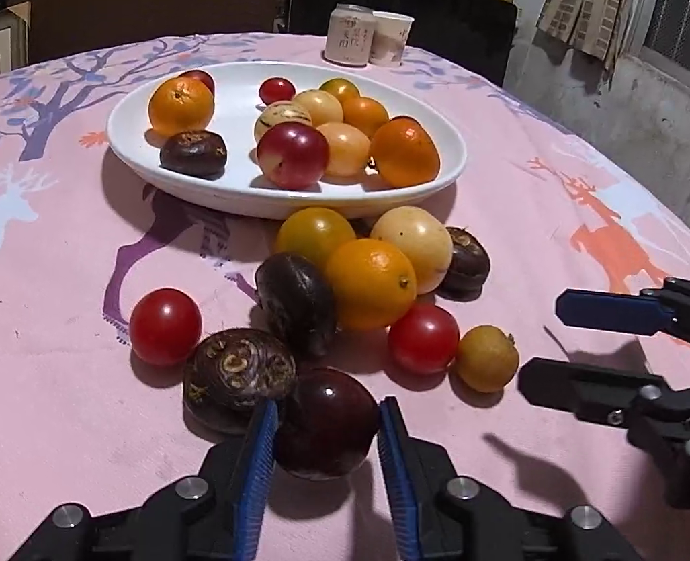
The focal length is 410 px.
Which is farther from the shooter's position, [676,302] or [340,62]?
[340,62]

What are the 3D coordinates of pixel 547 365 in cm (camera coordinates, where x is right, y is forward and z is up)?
(6.9, 12.6, -2.8)

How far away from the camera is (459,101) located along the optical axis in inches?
18.98

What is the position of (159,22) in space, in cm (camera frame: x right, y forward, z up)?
(-57.6, 104.0, 84.1)

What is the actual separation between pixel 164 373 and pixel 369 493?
0.292 feet

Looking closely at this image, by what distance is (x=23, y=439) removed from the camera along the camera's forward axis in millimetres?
108

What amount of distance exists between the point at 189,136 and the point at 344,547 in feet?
0.757

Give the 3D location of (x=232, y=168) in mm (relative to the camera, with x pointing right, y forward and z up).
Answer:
(-71, 252, 73)

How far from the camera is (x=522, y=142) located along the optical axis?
391mm

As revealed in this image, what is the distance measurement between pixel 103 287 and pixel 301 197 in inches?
4.04

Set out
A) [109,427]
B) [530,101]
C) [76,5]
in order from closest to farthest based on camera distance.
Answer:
[109,427] → [76,5] → [530,101]

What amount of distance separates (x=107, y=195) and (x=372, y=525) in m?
0.232

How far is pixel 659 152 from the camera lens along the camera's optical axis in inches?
44.43

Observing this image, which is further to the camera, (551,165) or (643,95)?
(643,95)

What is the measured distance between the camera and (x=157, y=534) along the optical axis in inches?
2.27

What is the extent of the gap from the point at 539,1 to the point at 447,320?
1908 mm

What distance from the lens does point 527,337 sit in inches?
7.69

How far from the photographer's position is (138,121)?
261 millimetres

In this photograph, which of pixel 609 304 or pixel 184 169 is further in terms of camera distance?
pixel 184 169

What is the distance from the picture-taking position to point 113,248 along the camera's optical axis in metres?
0.191

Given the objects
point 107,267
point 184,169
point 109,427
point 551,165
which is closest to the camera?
point 109,427

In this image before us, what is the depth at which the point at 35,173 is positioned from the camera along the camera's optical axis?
23.3cm

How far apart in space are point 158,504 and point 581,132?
5.971ft
